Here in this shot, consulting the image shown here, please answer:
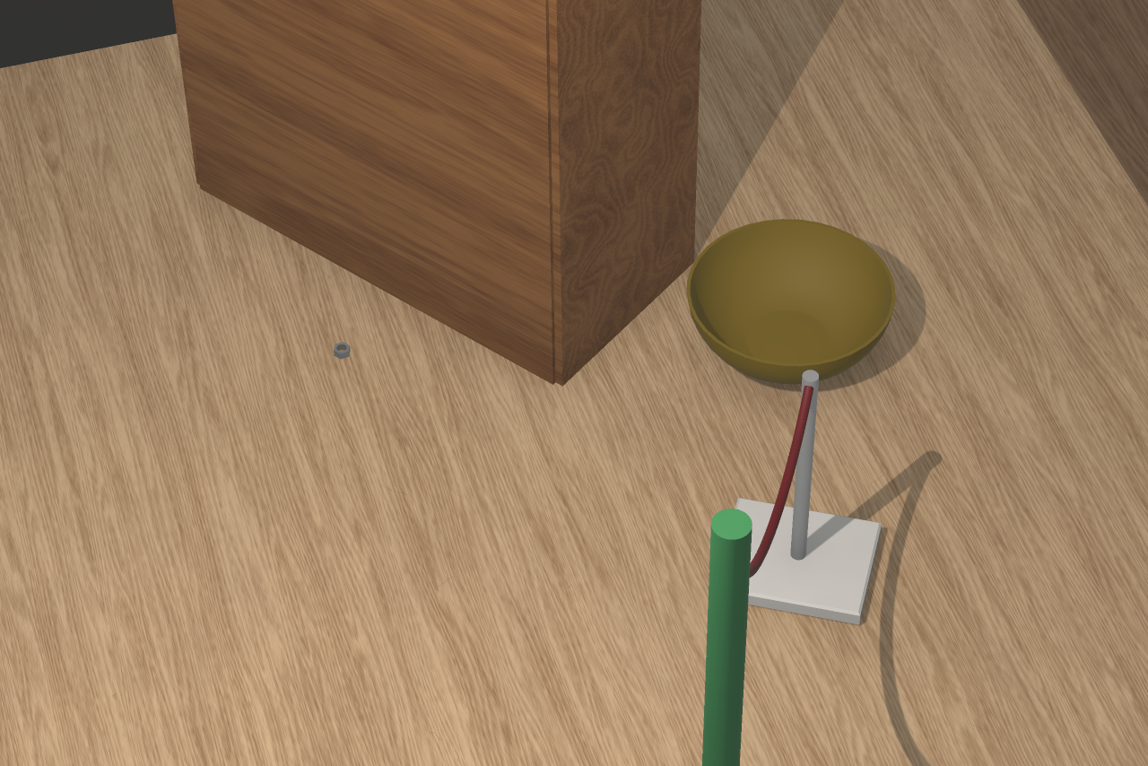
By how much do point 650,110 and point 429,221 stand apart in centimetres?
21.6

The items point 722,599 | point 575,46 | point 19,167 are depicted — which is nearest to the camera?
point 722,599

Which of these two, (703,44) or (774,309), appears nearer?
(774,309)

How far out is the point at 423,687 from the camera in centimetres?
237.1

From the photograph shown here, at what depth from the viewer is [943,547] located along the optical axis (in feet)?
8.087

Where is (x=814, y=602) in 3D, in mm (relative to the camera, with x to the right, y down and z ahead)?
(190, 173, 2407)

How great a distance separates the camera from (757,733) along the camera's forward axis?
2338mm

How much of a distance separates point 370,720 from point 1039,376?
66.1 cm

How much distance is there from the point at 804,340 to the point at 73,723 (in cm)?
71.0

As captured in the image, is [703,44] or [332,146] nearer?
[332,146]

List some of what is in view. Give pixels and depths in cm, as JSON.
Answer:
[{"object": "bowl", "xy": [790, 299], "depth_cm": 265.3}]

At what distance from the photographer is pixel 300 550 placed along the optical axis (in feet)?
8.099

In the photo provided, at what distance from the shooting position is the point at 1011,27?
2.913 m

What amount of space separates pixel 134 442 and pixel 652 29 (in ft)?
1.827

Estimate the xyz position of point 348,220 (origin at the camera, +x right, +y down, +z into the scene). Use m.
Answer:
(-0.196, -0.141, 2.642)

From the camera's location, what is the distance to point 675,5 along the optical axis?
2.447 m

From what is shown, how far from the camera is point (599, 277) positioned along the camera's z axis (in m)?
2.556

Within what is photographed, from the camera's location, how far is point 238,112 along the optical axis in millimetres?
2650
